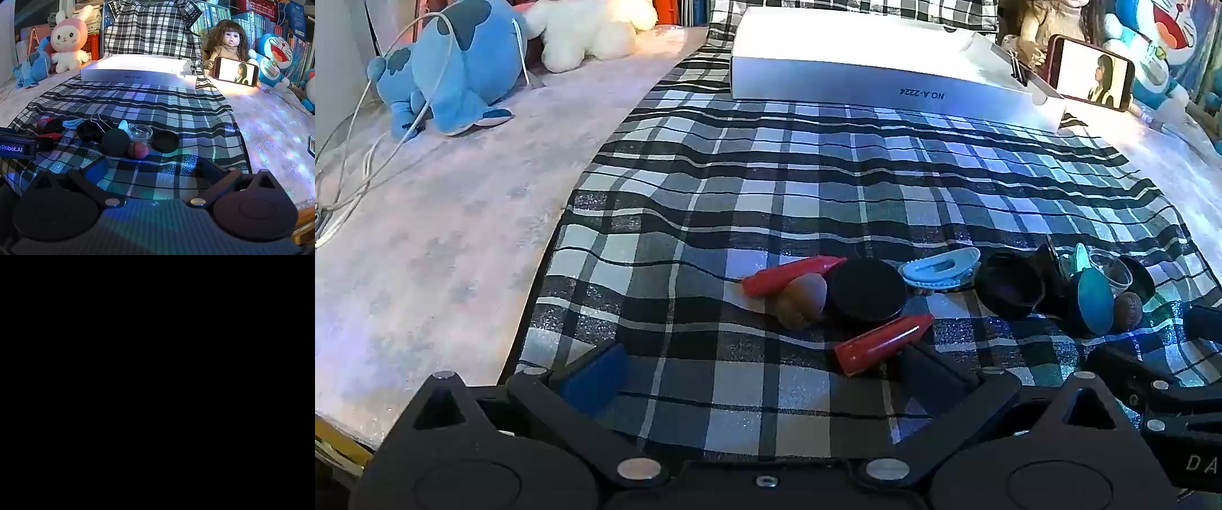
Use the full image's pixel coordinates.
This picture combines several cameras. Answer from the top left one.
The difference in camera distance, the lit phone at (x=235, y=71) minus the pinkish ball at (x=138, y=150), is 25 cm.
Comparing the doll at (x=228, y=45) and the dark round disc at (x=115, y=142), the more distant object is the doll.
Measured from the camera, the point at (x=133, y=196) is 12 cm away.
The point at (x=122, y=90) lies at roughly 30 cm from the camera.
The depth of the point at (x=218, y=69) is 42 cm.
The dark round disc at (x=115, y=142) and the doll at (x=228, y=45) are 50 cm apart.
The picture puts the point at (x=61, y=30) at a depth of 39 cm.
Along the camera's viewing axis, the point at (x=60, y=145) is 17 cm out.
